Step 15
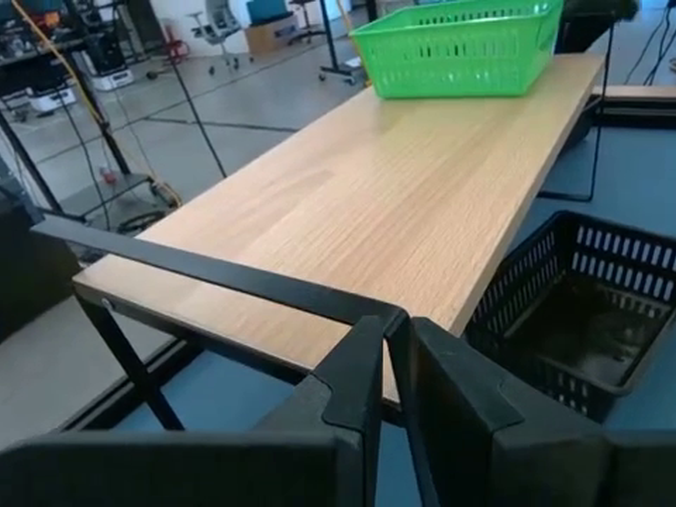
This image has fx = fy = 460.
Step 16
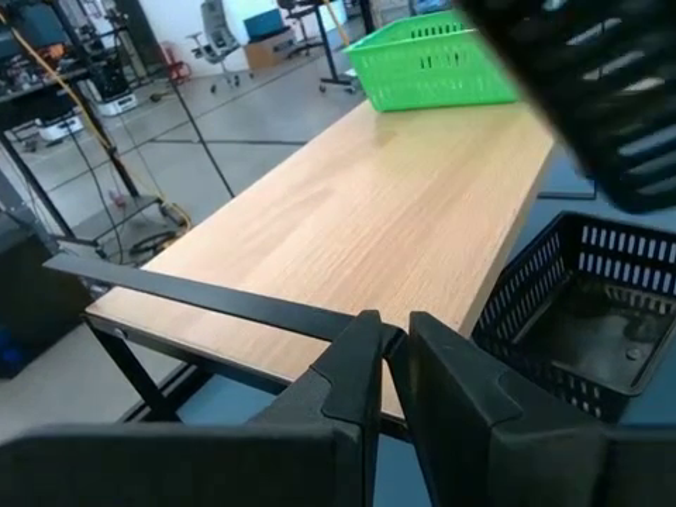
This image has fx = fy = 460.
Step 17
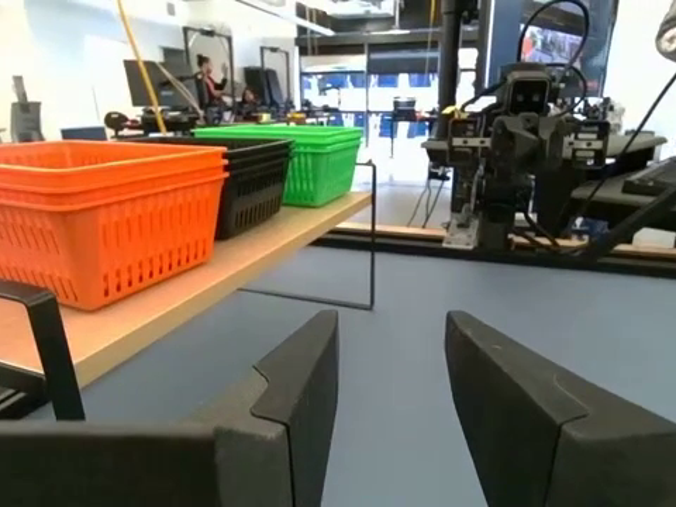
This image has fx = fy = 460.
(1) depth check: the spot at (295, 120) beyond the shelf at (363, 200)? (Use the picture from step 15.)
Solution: yes
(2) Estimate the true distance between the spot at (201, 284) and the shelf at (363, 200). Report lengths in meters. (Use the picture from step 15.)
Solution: 0.097 meters
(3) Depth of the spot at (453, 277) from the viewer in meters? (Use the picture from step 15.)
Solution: 0.181 meters
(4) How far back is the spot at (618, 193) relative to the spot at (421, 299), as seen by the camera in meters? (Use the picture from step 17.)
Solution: 0.346 meters
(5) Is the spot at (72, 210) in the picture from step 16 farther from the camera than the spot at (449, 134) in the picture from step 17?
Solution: yes
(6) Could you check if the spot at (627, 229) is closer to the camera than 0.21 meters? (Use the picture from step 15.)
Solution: no
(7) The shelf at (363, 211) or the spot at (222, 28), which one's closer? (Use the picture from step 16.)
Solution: the shelf at (363, 211)
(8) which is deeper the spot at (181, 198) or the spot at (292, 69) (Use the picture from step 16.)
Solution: the spot at (292, 69)
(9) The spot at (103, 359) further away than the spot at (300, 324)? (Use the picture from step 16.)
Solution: yes
